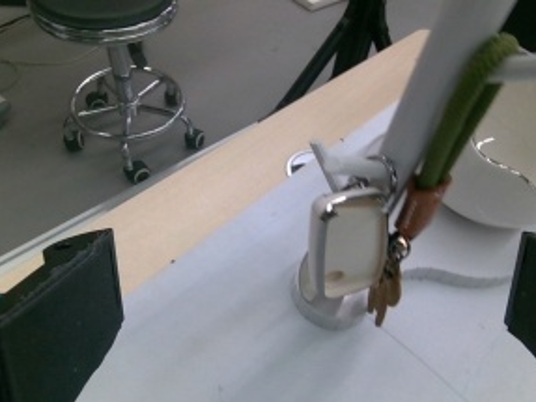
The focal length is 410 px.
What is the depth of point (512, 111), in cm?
33.3
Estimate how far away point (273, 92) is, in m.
1.437
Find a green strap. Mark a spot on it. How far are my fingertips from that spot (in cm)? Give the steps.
Where the fingertips would meet: at (309, 247), depth: about 11.2 cm
Green strap: at (471, 98), depth: about 13.7 cm
Ahead = object depth - fingertip depth = 13.7 - 11.2 = 2.5 cm
Right of the fingertips: about 5.8 cm
Down from the fingertips: about -4.9 cm
Straight-line distance = sqrt(ahead^2 + right^2 + down^2) = sqrt(2.5^2 + 5.8^2 + (-4.9)^2) = 8.0 cm
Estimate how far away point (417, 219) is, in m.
0.186
